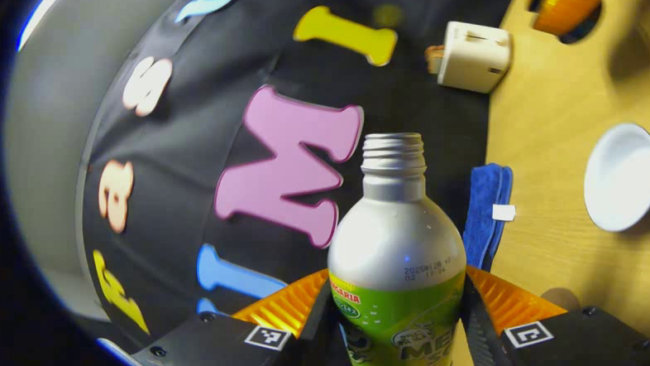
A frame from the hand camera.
Would you say the point at [480, 334] or the point at [253, 149] is farther from the camera?
[1] the point at [253, 149]
[2] the point at [480, 334]

1

What distance separates the point at [261, 183] from the camera?
[1] 92.2 cm
[2] 157.9 cm
[3] 270.7 cm
[4] 53.8 cm

4

Compute the depth of the green label seen at [400, 337] in camera coordinates.
[1] 19.1 cm
[2] 4.5 cm
[3] 9.3 cm
[4] 2.2 cm

3

Report the point-to-point distance between the green label seen at [400, 337] and the point at [363, 37].
[1] 68.1 cm
[2] 38.0 cm

1

Range to the point at [427, 116]?
[1] 16.8 cm
[2] 52.7 cm
[3] 29.8 cm
[4] 93.1 cm

2

